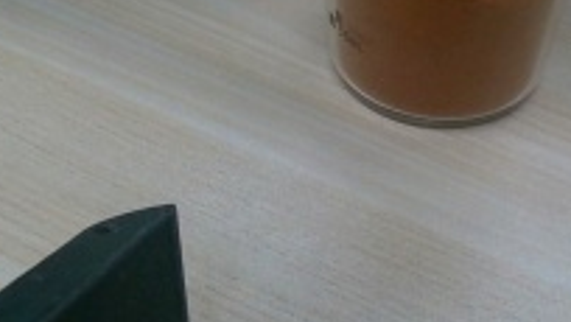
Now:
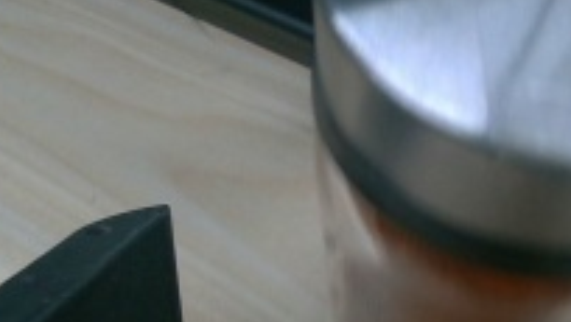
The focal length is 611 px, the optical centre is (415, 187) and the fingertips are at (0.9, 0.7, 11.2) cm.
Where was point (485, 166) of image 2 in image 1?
out of view
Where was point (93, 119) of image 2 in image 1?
out of view
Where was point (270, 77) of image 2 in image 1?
out of view
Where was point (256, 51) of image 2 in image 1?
out of view
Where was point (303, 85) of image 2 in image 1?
out of view
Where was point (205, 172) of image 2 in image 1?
out of view
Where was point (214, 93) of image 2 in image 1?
out of view
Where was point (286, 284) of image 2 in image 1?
[281, 31]
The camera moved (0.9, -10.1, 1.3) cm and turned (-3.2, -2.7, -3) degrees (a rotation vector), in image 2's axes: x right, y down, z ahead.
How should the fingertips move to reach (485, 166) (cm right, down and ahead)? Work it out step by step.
Same point in image 1: out of view, so can't triangulate
Depth: about 10.5 cm
Right of the camera = (x - centre x) * depth / focal length = (485 - 415) * 10.5 / 611 = 1.2 cm
Down from the camera = (y - centre y) * depth / focal length = (166 - 187) * 10.5 / 611 = -0.4 cm
Offset = (right, down, depth) - fingertips = (1.2, -0.4, 10.5) - (0.9, 0.7, 11.2) = (0.3, -1.1, -0.7) cm
Between the fingers? maybe
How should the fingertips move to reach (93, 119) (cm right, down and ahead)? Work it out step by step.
Same point in image 1: out of view, so can't triangulate
Depth: about 23.2 cm
Right of the camera = (x - centre x) * depth / focal length = (93 - 415) * 23.2 / 611 = -12.2 cm
Down from the camera = (y - centre y) * depth / focal length = (119 - 187) * 23.2 / 611 = -2.6 cm
Offset = (right, down, depth) - fingertips = (-12.2, -2.6, 23.2) - (0.9, 0.7, 11.2) = (-13.1, -3.3, 12.0) cm
Between the fingers? no
